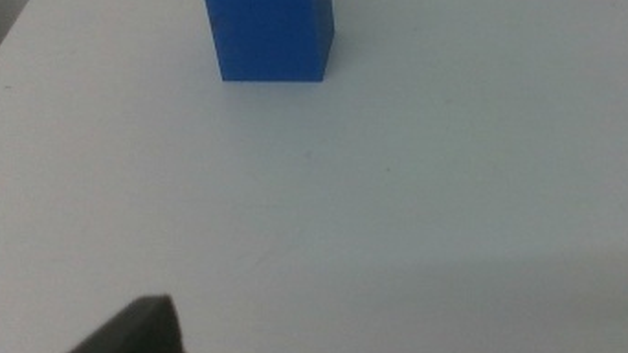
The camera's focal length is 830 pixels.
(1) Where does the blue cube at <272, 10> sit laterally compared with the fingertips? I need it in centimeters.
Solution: 6.7 centimeters left
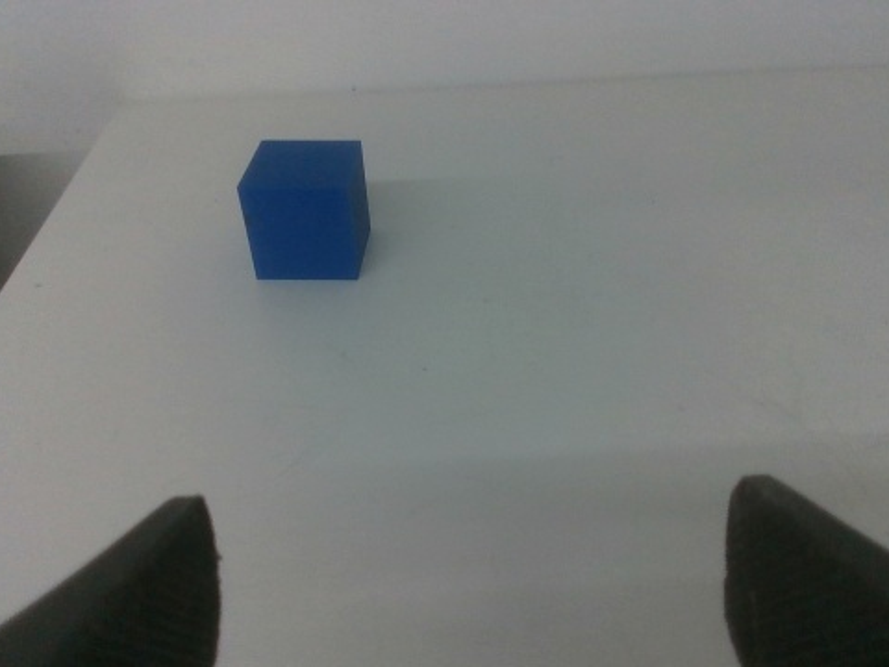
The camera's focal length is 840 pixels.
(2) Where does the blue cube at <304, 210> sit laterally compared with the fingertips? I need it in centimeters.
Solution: 6.8 centimeters left
